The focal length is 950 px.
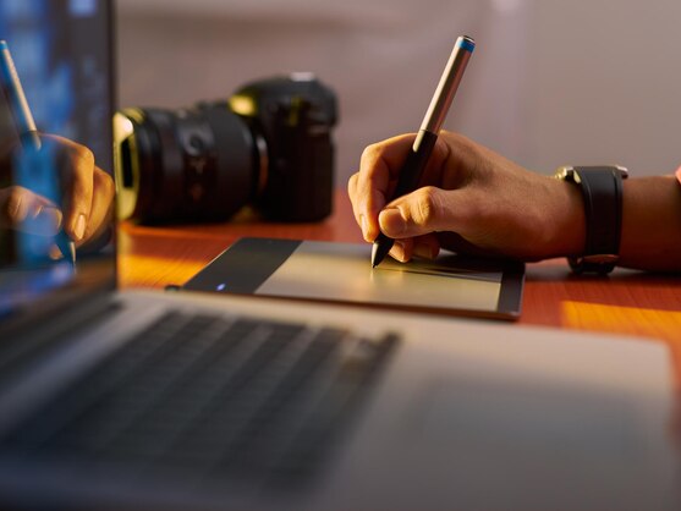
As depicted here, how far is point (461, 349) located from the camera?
0.47 m

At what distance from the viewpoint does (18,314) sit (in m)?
0.45

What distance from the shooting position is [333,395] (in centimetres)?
39

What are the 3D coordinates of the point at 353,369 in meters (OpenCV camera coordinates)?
(0.01, 0.05, 0.42)

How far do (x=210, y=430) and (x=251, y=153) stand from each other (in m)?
0.69

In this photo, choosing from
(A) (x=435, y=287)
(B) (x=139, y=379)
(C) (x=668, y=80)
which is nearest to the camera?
(B) (x=139, y=379)

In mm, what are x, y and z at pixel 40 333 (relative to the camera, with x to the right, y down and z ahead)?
(-143, 37, 452)

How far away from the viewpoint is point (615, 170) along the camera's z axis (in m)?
0.83

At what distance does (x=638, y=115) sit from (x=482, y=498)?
155 centimetres

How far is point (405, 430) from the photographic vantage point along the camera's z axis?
359mm

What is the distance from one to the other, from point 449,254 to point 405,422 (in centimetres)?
45

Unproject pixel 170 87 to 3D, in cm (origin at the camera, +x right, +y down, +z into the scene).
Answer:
(-31, -31, 175)

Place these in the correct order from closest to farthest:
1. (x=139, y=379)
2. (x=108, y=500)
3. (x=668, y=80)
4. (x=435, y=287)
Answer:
1. (x=108, y=500)
2. (x=139, y=379)
3. (x=435, y=287)
4. (x=668, y=80)

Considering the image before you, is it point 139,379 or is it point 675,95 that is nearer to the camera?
point 139,379

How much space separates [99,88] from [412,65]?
1.26m

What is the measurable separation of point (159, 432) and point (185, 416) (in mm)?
14

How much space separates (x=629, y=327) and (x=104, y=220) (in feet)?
1.14

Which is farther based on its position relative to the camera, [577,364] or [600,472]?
[577,364]

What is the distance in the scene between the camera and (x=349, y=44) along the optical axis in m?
1.74

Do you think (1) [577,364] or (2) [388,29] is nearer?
(1) [577,364]

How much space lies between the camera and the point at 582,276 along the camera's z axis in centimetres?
79

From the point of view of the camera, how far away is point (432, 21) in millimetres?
1716

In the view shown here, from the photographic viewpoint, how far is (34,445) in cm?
33
